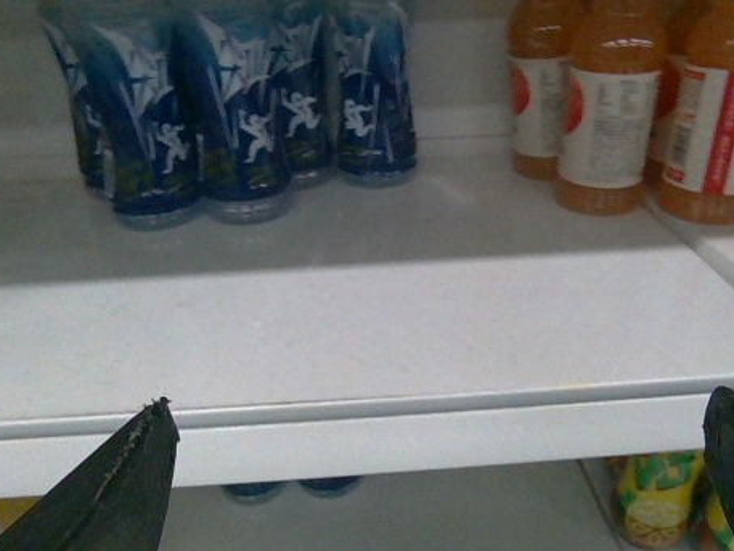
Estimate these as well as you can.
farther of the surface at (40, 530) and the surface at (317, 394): The surface at (317, 394)
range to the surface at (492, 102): 22.6in
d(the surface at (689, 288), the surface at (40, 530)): 15.2in
